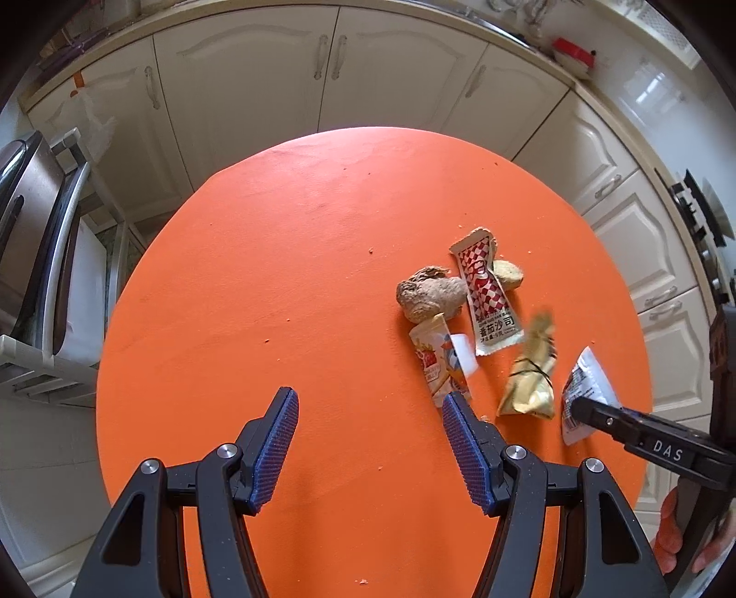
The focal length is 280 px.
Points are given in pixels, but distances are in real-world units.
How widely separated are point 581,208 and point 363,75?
0.840m

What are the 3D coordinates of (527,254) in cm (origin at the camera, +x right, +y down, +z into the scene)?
(14.8, -6.1, 23.9)

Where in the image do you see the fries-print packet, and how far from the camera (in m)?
(437, 364), 0.170 m

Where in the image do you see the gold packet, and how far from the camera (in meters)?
[529,382], 0.170 meters

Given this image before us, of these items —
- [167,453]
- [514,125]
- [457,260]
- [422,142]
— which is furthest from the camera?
[514,125]

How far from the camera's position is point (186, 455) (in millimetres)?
134

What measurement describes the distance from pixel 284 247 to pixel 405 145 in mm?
167

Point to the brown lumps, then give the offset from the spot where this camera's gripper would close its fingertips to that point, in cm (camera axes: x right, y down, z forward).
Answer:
(430, 295), offset (3.6, -4.9, 3.6)

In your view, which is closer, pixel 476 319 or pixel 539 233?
pixel 476 319

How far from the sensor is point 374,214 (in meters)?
0.211

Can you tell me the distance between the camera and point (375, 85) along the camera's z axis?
0.619 metres

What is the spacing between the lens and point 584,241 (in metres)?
0.282

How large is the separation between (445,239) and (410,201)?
1.68 inches

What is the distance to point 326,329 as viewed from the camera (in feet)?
0.577

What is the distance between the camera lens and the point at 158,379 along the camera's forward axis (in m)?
0.143

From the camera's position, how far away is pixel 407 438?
0.540 ft

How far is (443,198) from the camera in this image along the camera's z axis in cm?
23.4

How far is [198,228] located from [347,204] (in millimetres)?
115

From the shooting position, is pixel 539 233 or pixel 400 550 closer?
pixel 400 550

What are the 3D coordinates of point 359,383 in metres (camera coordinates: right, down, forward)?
(-0.006, 0.038, 0.169)
